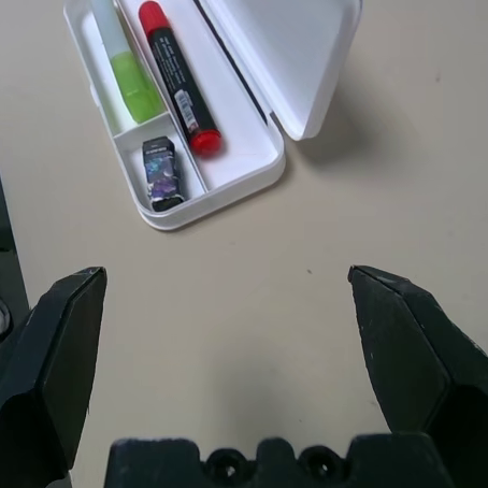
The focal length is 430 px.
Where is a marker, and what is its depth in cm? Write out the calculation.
Location: (203, 134)
Edge pixels: (165, 85), (192, 73)
Span in the image = sqrt((192 - 165)**2 + (85 - 73)**2) = 30 px
True span ~ 1.7 cm
Depth = focal length * true span / span in the image = 430 * 1.7 / 30 = 24.4 cm
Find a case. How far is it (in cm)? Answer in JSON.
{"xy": [264, 58], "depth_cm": 23.0}
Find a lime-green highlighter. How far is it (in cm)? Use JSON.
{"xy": [139, 91], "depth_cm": 24.6}
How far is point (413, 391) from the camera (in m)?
0.087
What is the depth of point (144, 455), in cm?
6.2
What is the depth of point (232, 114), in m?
0.245
